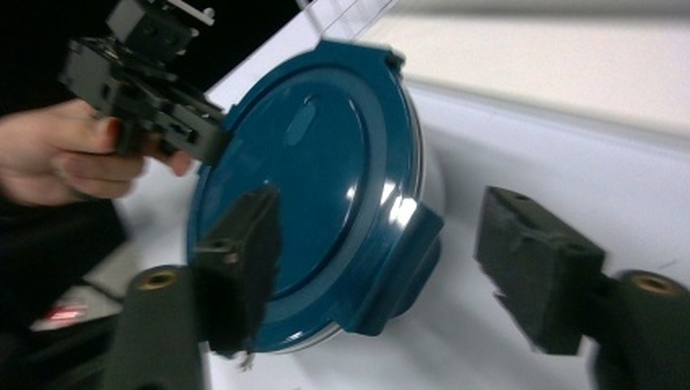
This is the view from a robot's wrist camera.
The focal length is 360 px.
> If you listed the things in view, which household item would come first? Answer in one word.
Container
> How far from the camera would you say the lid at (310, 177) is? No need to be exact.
roughly 6 inches
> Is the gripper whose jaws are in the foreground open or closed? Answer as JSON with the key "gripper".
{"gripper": "open"}
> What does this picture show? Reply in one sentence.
A round container with a dark blue-green lid is tilted over a white surface, with a hand and a black mechanical device at the left and black gripper jaws in the foreground.
